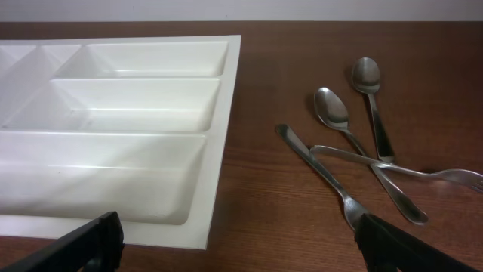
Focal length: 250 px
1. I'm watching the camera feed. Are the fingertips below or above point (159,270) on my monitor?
above
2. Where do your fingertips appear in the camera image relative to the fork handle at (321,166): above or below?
below
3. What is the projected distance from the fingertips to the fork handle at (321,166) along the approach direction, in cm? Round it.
around 16 centimeters
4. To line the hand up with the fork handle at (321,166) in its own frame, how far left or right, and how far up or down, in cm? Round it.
9 centimeters right, 7 centimeters down
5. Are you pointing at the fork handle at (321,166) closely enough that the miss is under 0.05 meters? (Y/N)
N
